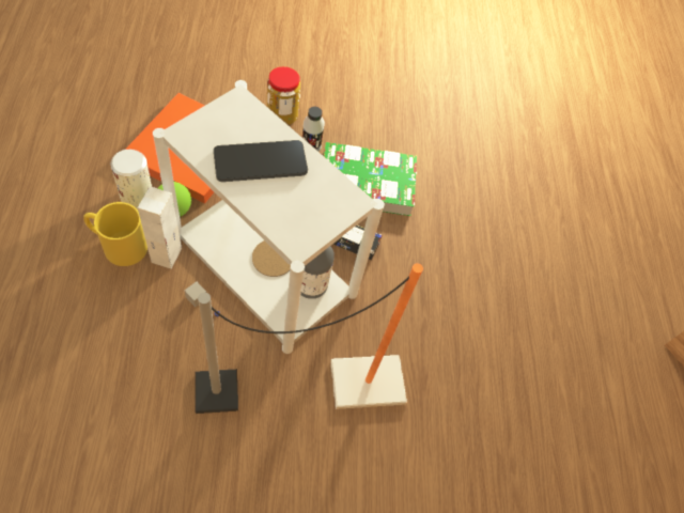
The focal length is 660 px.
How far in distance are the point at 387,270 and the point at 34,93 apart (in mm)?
888

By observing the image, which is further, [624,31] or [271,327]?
[624,31]

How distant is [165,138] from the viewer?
1052 mm

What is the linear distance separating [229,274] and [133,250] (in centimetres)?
18.6

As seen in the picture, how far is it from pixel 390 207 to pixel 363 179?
84mm

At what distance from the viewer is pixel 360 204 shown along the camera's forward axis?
1030mm

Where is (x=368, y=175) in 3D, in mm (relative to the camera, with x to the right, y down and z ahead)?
(56, -173, 1409)

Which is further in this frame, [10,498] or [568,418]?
[568,418]

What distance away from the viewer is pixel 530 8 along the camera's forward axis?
1818 mm

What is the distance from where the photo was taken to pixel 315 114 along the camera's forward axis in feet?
4.526

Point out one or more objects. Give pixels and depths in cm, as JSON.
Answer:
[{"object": "mug", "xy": [117, 227], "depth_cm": 128.7}, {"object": "bottle", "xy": [313, 127], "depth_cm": 139.7}, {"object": "can", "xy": [130, 175], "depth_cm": 123.7}, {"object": "jar", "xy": [283, 93], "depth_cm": 140.9}]

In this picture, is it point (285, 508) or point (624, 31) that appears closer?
point (285, 508)

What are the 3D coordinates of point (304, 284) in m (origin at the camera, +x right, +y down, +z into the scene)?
(-0.071, 0.053, 1.224)

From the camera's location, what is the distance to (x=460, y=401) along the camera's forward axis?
1211 mm

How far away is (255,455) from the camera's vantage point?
3.664 ft

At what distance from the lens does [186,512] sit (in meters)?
1.058

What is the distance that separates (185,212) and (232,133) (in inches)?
11.84

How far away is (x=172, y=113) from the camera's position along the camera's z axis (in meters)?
1.442
